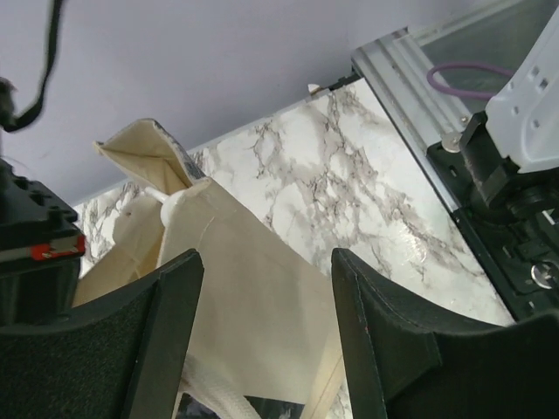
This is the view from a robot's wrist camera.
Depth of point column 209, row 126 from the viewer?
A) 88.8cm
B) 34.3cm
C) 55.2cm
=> C
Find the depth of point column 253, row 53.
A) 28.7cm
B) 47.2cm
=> B
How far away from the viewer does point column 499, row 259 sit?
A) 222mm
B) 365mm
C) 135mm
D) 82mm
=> B
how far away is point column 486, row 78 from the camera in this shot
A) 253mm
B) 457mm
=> B
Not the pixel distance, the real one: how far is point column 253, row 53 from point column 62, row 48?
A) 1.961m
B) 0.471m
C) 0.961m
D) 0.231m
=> D
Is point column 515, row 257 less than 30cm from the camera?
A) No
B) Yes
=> A
